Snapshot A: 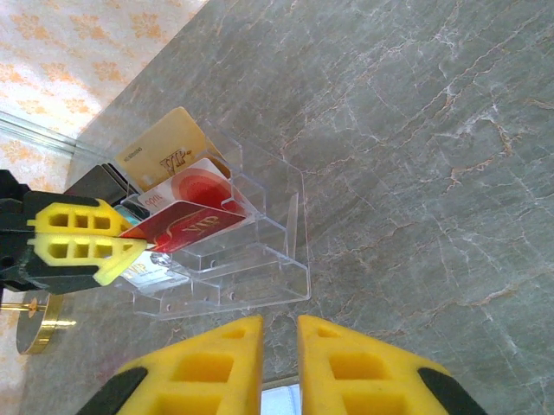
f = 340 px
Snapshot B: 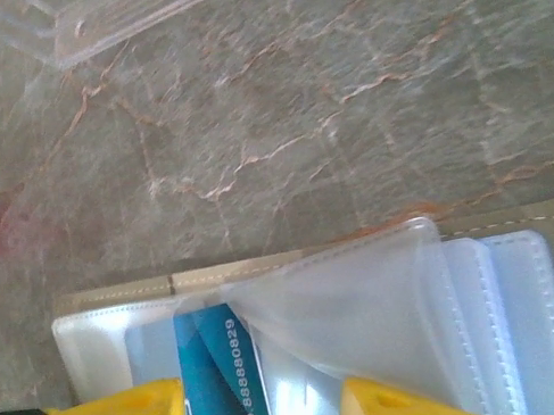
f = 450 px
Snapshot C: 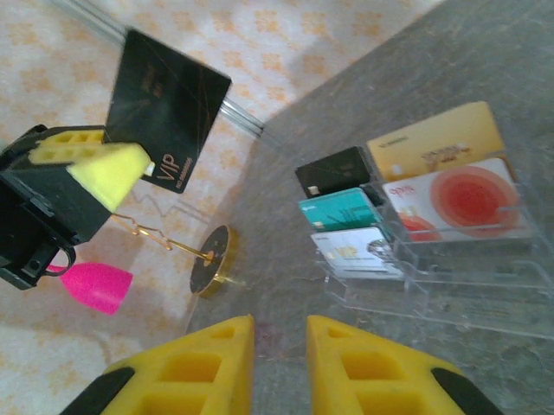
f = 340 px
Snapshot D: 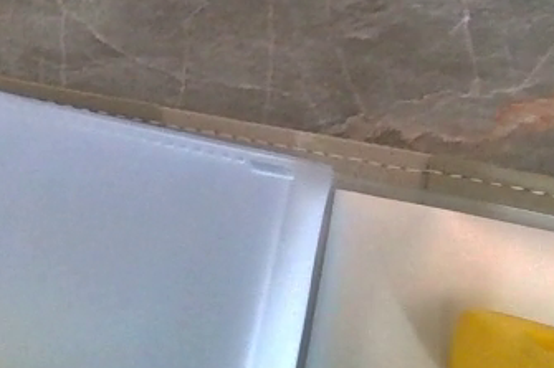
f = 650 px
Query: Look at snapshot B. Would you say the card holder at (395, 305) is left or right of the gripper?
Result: right
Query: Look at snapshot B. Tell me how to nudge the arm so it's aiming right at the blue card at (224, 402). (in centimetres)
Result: left 0.9 cm and down 0.9 cm
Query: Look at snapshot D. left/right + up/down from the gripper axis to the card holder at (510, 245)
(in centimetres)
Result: right 4.9 cm and up 1.0 cm
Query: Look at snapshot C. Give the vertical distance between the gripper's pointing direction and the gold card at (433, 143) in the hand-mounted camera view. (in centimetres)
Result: up 1.0 cm
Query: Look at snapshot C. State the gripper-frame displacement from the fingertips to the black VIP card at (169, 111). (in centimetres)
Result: left 6.0 cm, up 3.8 cm and forward 11.6 cm
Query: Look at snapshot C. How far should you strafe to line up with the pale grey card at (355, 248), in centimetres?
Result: right 6.8 cm
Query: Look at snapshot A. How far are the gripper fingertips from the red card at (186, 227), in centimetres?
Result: approximately 14.4 cm
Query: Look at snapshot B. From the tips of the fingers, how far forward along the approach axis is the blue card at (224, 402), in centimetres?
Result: approximately 0.8 cm
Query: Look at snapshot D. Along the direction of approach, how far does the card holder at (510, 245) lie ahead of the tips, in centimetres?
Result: approximately 1.0 cm
